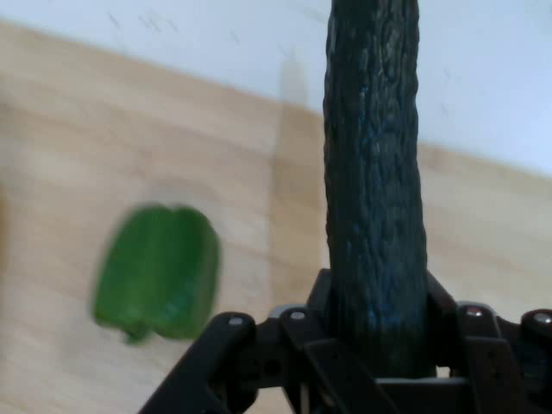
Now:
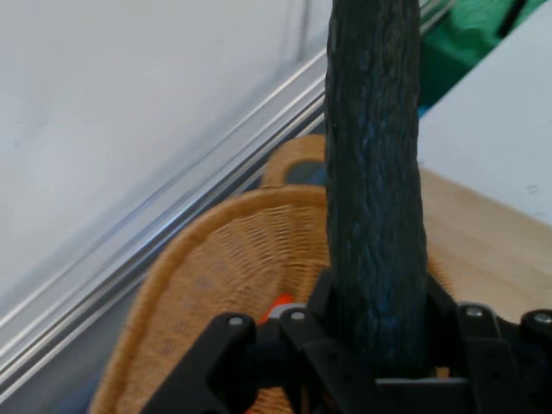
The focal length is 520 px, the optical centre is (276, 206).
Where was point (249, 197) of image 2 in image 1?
out of view
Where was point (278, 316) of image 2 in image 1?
on the gripper
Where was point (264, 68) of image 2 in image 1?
out of view
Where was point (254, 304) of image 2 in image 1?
out of view
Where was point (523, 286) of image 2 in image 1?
[76, 123]
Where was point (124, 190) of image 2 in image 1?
out of view
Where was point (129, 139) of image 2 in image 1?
out of view
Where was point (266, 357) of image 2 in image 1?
moved
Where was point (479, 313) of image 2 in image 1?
on the gripper
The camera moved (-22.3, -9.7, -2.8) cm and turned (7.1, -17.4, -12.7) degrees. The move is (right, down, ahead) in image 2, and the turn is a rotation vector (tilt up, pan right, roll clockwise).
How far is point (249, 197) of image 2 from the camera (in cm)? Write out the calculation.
Match in image 1: out of view, so can't triangulate
Depth by eye ≈ 47.3 cm
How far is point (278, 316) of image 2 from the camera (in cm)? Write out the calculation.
Match in image 1: it moves with the camera, so can't triangulate
Depth by eye ≈ 14.3 cm
